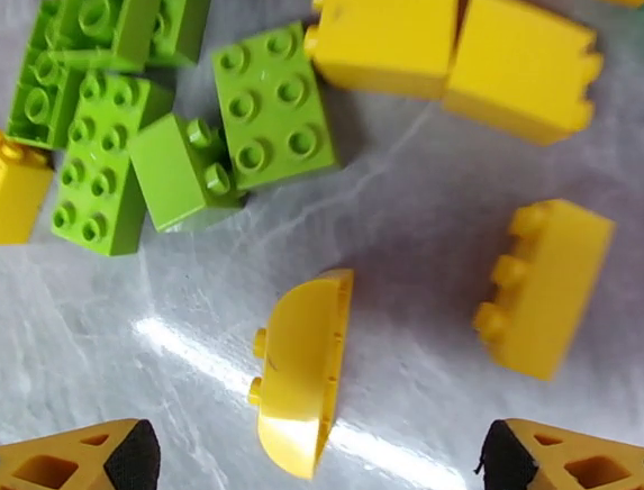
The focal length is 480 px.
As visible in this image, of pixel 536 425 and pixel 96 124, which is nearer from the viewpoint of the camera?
pixel 536 425

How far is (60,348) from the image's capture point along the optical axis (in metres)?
0.187

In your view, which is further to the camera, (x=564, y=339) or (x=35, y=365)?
(x=35, y=365)

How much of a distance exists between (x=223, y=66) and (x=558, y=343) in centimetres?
13.0

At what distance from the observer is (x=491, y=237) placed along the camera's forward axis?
0.492ft

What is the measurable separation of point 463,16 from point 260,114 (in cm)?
6.8

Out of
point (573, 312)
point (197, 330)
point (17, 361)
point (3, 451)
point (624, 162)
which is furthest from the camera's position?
point (17, 361)

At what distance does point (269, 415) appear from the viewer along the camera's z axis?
0.135m

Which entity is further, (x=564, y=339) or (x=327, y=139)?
(x=327, y=139)

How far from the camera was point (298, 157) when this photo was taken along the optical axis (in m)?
0.137

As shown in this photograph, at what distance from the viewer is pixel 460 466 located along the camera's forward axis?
6.16 inches

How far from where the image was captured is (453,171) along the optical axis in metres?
0.151

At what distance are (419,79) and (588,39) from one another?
0.053 metres

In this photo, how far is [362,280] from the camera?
0.522 feet

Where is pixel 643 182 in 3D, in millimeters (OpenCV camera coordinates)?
(114, -20, 137)

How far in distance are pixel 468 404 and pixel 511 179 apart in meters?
0.079

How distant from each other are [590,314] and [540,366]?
42 mm

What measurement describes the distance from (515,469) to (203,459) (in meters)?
0.137

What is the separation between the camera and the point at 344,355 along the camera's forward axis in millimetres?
162

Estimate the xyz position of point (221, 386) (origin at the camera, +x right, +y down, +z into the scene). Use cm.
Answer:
(-3.7, 5.4, 17.2)

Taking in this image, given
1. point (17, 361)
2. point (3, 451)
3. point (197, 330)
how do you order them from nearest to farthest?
1. point (3, 451)
2. point (197, 330)
3. point (17, 361)

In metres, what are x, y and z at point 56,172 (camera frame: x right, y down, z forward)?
(-0.115, -0.030, 0.181)

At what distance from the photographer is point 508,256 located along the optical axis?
13.9 cm
